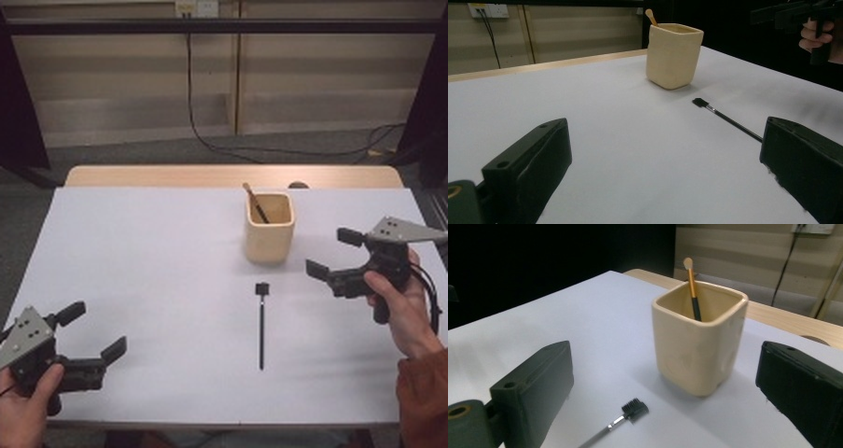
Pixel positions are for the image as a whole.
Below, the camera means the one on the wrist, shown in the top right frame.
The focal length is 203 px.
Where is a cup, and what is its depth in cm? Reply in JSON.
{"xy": [673, 56], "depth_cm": 36.0}
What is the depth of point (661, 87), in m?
0.411
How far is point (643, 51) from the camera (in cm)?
66.9
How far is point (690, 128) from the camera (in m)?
0.304
